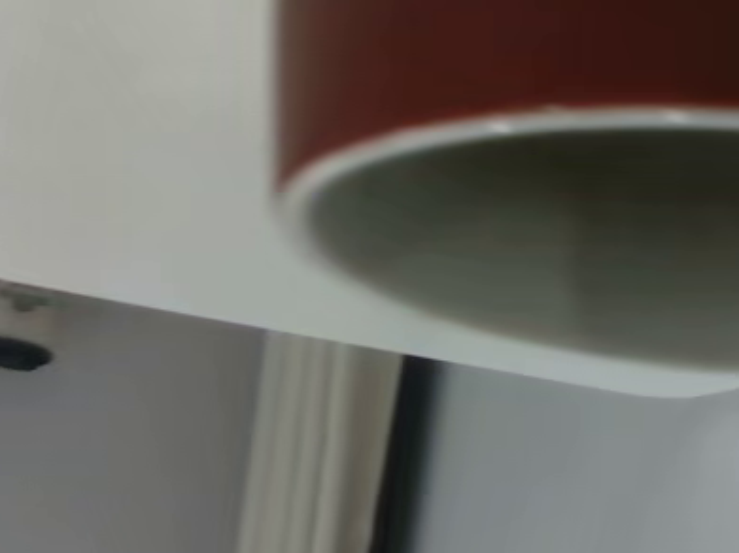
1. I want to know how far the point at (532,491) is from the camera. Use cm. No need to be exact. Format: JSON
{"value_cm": 87}
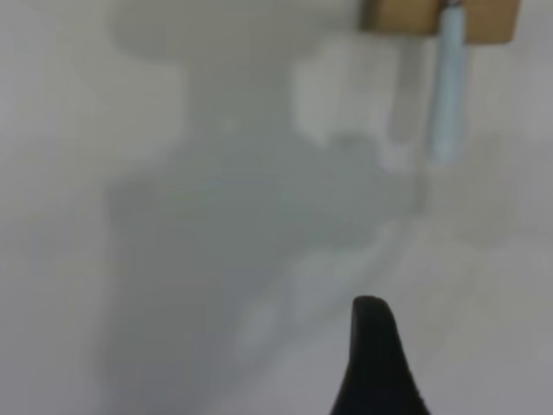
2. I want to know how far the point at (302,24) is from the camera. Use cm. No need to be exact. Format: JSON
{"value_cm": 27}
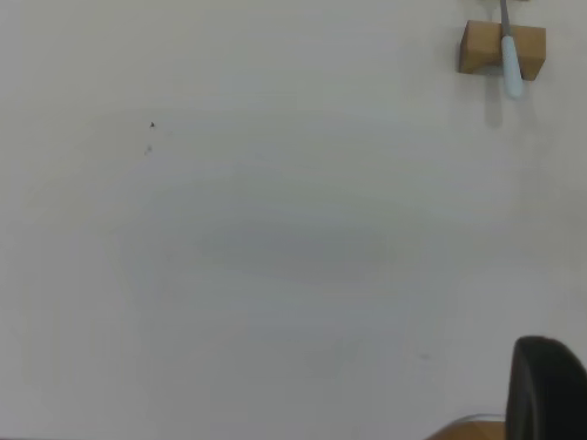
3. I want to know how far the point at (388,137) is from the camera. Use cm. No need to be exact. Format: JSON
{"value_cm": 55}
